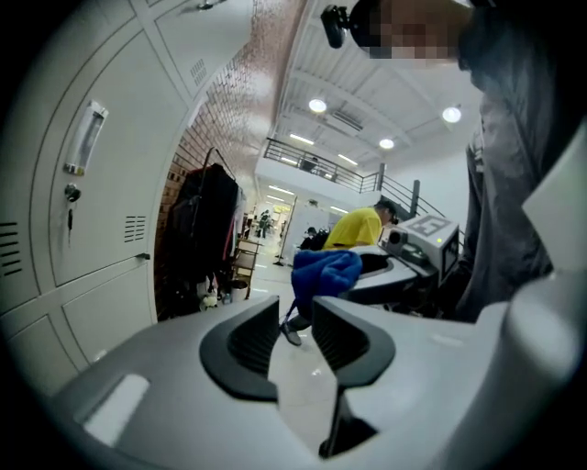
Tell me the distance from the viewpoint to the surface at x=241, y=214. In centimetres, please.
142.9
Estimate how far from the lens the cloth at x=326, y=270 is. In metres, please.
0.128
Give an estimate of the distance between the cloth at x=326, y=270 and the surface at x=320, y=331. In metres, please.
0.055
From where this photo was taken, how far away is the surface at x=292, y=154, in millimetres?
4244
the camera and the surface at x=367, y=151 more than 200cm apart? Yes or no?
yes
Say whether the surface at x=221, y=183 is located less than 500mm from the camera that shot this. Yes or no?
no
